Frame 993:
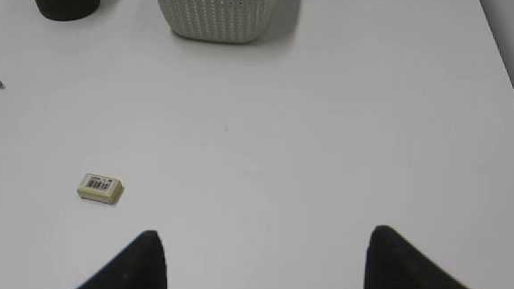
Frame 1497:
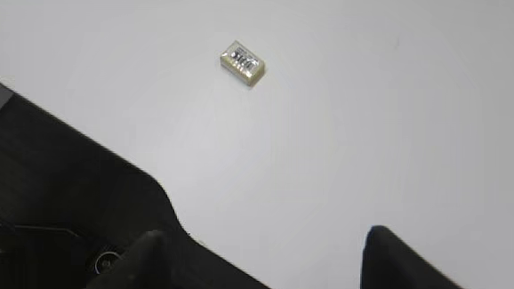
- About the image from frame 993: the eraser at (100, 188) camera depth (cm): 39.0
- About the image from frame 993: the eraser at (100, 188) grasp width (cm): 2.4
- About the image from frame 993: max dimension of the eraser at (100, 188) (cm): 3.7
